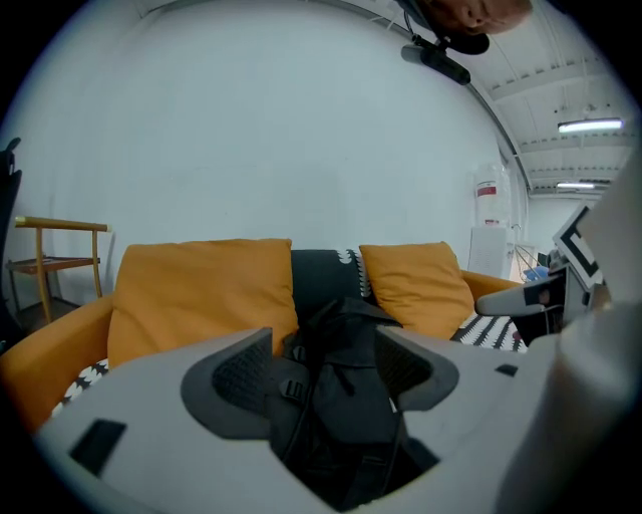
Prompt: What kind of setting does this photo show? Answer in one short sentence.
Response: It shows a seating area against a white wall in a large indoor space with a high white ceiling.

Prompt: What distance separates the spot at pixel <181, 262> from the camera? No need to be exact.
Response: about 28 cm

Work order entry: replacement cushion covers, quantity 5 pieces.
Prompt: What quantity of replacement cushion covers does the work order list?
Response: 5 pieces

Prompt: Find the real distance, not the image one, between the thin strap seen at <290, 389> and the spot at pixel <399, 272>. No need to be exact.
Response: about 41 cm

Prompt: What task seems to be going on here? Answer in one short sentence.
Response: The gripper seems to be reaching for or handling a black backpack.

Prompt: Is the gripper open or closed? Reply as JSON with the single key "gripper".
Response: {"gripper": "open"}

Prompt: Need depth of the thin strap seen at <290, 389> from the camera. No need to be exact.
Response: about 20 cm

